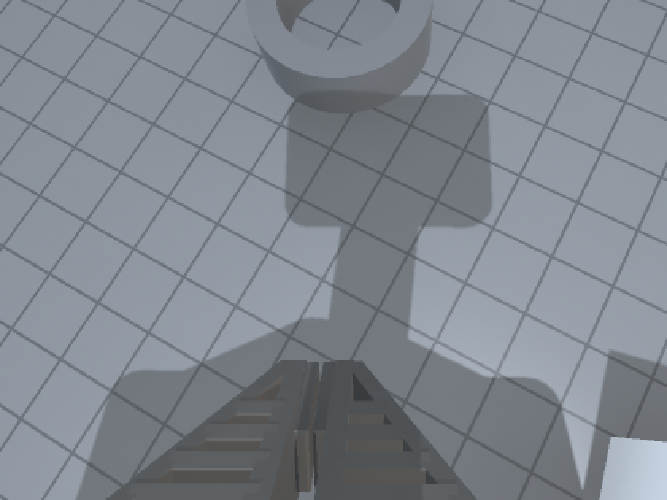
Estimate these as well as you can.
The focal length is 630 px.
What's the camera's distance to the surface at x=305, y=475? Roughly is fine.
The camera is 10 centimeters from the surface at x=305, y=475.
Could you work out the distance between the surface at x=40, y=305 and the surface at x=227, y=223? Roughly is fine.
Straight line: 5 centimeters.
I want to know how far the surface at x=285, y=138 is from the camera. Roughly is fine.
Its depth is about 17 centimeters.
Using depth, how far is the surface at x=496, y=369 from the surface at x=285, y=138? Roughly is fine.
Approximately 8 centimeters.
